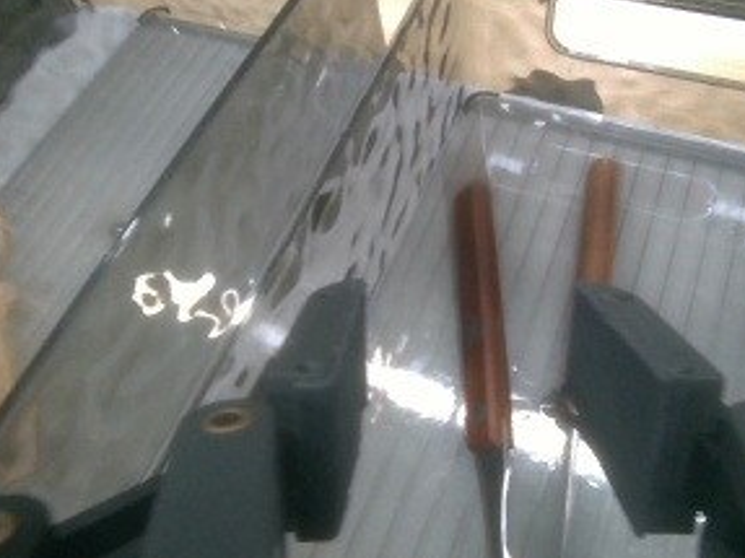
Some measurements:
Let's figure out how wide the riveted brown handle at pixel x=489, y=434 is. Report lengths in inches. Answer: 0.6 inches.
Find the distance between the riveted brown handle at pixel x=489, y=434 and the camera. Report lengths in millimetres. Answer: 183 millimetres.
